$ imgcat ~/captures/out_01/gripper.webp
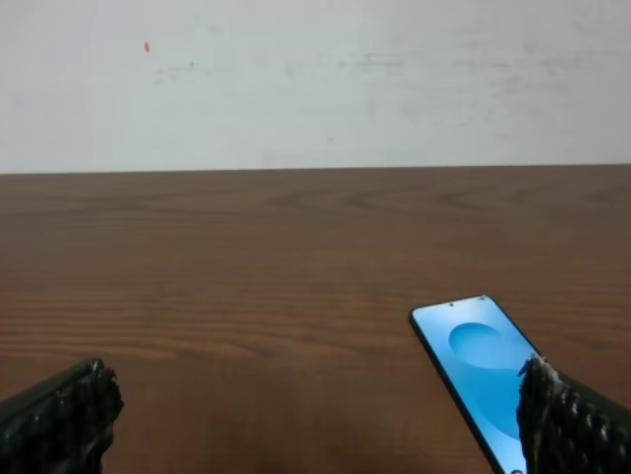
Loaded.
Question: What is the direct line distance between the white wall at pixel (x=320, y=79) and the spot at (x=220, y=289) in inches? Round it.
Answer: 12 inches

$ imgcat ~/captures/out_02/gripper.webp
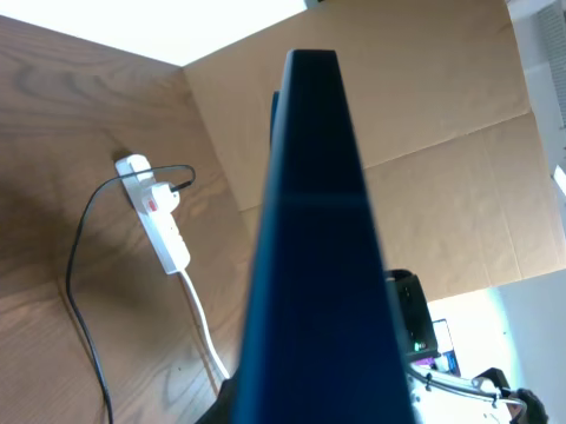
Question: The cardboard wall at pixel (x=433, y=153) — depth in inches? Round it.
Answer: 36 inches

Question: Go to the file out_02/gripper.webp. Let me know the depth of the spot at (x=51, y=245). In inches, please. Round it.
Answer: 18 inches

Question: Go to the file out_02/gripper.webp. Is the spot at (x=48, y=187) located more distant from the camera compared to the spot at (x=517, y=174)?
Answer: no

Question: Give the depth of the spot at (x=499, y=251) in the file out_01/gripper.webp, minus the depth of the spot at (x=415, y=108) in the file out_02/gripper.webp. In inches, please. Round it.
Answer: -19 inches

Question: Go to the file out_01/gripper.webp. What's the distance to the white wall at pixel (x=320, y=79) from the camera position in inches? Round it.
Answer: 22 inches

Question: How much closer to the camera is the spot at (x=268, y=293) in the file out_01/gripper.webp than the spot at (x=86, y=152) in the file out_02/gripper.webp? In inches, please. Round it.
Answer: 8 inches

